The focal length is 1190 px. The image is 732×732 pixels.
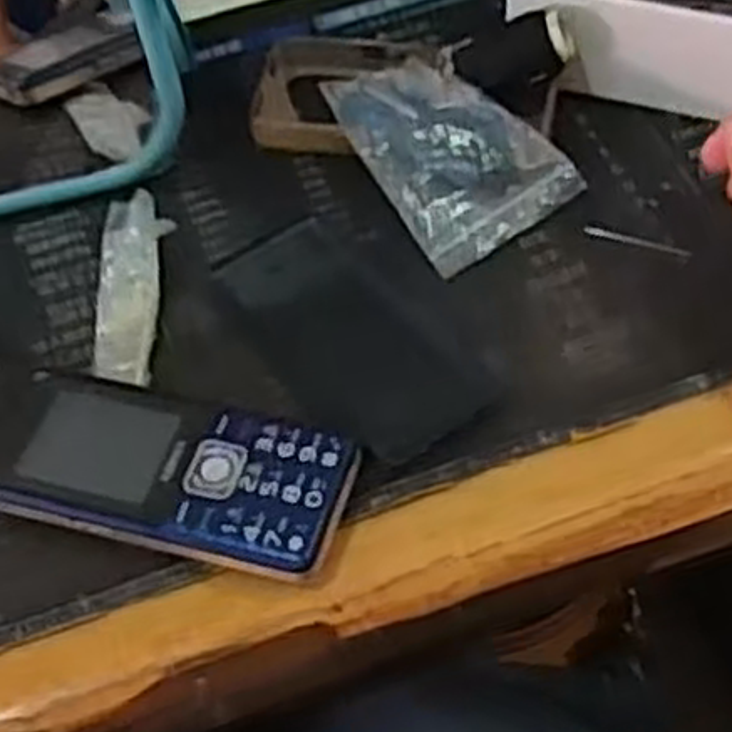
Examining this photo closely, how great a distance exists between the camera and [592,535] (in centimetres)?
42.2

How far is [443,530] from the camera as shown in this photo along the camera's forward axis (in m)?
0.42

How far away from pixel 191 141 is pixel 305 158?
0.170 ft

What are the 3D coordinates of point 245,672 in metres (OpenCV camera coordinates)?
(-0.041, 0.105, 0.405)

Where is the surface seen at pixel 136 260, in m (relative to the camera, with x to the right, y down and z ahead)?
(-0.093, -0.042, 0.501)

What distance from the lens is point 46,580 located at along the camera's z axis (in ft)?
1.38

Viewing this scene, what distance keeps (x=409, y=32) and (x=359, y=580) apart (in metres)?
0.29

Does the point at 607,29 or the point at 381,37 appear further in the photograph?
the point at 381,37

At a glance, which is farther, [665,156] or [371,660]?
[665,156]

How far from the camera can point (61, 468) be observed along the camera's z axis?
16.82 inches

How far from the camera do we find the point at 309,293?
1.604 ft

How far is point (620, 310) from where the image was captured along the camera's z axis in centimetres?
46.5

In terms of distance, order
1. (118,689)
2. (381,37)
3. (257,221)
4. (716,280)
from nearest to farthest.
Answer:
(118,689), (716,280), (257,221), (381,37)

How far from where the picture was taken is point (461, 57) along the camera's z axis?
0.52 metres

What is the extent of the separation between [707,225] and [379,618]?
212 millimetres

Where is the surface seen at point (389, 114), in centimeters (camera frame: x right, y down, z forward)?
(1.0, -10.5, 51.0)

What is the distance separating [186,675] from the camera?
0.41 metres

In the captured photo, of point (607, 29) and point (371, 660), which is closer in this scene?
point (371, 660)

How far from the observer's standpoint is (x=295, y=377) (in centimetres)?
46.1

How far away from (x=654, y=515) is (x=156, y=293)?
0.22 metres

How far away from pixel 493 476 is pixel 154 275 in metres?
0.17

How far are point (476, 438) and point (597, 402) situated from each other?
0.157ft

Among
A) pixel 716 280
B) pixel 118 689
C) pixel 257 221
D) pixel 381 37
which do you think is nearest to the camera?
pixel 118 689
